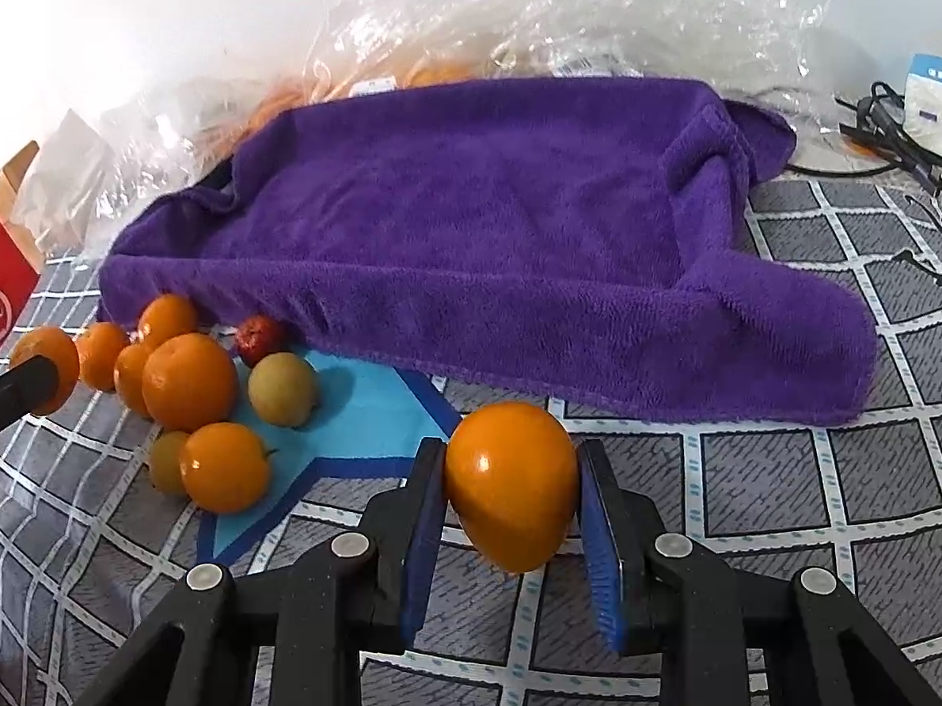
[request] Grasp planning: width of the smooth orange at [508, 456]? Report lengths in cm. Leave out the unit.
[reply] 2.9
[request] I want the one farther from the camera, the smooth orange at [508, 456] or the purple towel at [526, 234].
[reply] purple towel
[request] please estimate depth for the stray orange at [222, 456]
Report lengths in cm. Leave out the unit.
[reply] 13.3
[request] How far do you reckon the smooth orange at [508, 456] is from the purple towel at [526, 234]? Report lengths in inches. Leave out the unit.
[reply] 5.3
